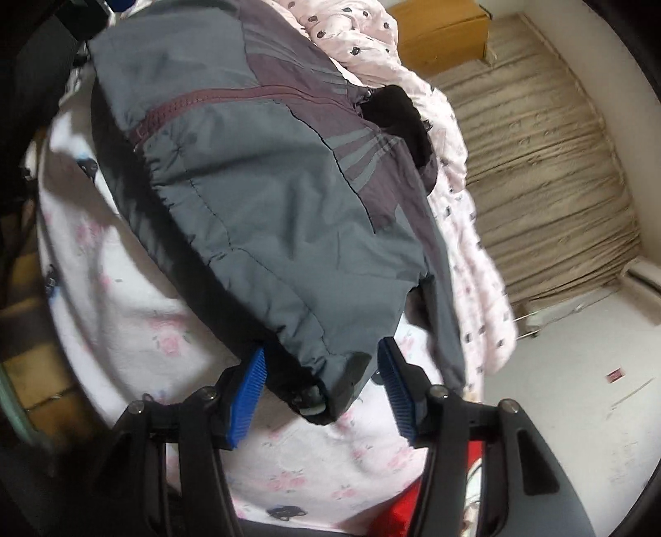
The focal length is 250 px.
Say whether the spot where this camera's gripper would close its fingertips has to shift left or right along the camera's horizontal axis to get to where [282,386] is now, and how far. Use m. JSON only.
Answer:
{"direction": "left", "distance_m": 0.023}

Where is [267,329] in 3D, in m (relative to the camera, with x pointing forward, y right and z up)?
(0.111, -0.025, -0.024)

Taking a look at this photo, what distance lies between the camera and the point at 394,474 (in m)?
0.164

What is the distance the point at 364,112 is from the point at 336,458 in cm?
48.7

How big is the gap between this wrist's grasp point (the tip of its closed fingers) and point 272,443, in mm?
78

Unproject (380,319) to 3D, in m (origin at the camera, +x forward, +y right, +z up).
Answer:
(0.150, 0.034, -0.026)

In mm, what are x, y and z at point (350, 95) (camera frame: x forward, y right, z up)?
(313, 40, 276)

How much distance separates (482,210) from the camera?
1.784 metres

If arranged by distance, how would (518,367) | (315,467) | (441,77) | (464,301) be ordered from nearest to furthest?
1. (315,467)
2. (464,301)
3. (518,367)
4. (441,77)

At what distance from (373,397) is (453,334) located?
154 millimetres

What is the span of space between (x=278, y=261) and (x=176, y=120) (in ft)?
0.287

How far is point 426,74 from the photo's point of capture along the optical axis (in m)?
1.590

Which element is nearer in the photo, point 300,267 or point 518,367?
point 300,267

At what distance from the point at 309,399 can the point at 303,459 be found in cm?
7.4

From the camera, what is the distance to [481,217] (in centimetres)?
180.2

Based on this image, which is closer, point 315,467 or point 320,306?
point 320,306

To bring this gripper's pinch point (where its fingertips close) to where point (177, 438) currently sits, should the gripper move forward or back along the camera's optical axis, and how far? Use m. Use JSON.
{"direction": "back", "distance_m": 0.071}

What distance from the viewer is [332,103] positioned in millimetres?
230

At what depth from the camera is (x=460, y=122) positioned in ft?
5.429

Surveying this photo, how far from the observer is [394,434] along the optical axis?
0.170m

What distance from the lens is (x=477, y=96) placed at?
1.485 metres

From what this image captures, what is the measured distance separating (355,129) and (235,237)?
9.05 inches

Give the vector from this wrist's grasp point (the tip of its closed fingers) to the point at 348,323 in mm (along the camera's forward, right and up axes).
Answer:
(3, 12, 12)

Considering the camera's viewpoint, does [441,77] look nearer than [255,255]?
No

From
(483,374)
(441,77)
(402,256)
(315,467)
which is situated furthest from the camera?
(441,77)

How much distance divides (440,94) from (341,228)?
2.497 feet

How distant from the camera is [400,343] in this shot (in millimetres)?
207
